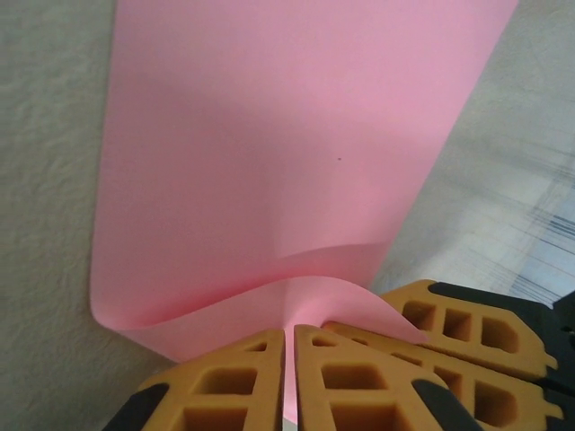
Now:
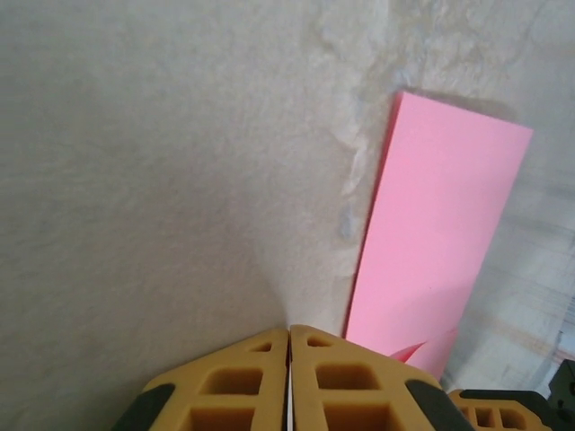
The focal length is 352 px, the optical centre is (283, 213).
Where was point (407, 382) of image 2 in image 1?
on the gripper
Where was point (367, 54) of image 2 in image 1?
out of view
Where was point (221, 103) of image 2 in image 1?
out of view
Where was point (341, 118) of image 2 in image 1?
out of view
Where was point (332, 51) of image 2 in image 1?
out of view
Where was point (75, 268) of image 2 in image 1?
out of view
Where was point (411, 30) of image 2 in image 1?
out of view
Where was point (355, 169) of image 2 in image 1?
out of view
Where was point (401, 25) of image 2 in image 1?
out of view
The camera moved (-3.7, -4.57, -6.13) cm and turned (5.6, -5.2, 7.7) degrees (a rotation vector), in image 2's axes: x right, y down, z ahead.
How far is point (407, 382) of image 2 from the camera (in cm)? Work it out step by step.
Same point in image 1: it moves with the camera, so can't triangulate
Depth by eye ≈ 6.2 cm
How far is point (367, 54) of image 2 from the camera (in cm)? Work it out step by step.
Same point in image 1: out of view, so can't triangulate
Depth by eye ≈ 8.2 cm
